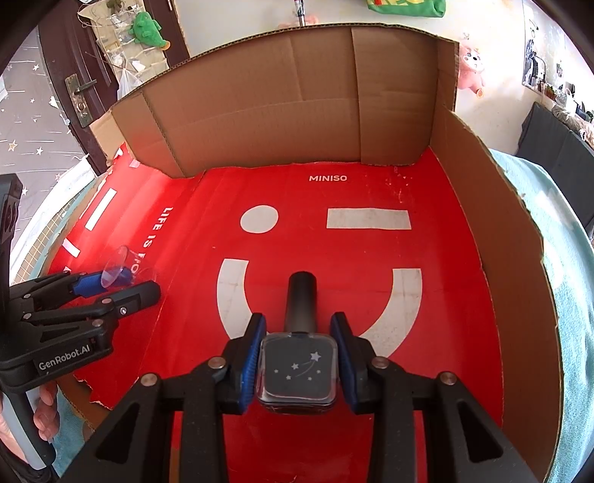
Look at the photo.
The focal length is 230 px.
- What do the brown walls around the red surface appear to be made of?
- Corrugated cardboard
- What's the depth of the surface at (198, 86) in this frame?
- Approximately 17.2 centimetres
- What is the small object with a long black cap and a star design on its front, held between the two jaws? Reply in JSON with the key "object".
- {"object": "small bottle"}
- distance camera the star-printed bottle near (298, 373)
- Approximately 8.0 centimetres
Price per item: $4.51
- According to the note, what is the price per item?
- The price per item is $4.51.
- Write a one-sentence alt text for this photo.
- Black gripper jaws hold a small dark item above a red surface with white shapes, bordered by tall brown walls.
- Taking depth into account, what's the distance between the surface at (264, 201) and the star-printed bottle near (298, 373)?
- Approximately 15.5 centimetres
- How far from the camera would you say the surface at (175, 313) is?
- Approximately 14.4 centimetres
